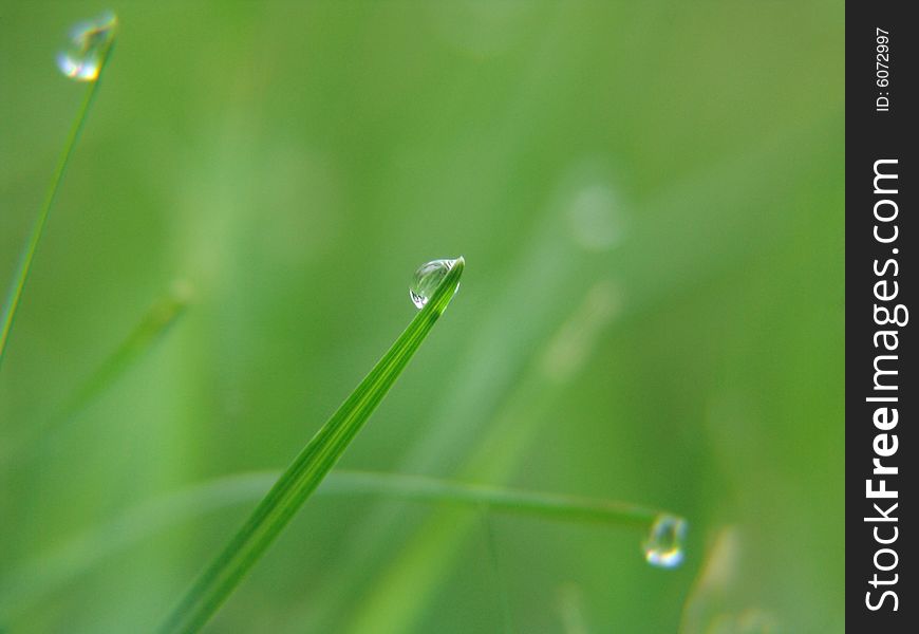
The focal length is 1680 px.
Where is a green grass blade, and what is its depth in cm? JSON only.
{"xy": [491, 497], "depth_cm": 5.4}
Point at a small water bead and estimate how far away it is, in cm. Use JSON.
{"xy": [88, 48], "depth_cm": 5.6}
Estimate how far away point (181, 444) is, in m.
0.068
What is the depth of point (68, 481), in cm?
6.7
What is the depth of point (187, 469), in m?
0.067
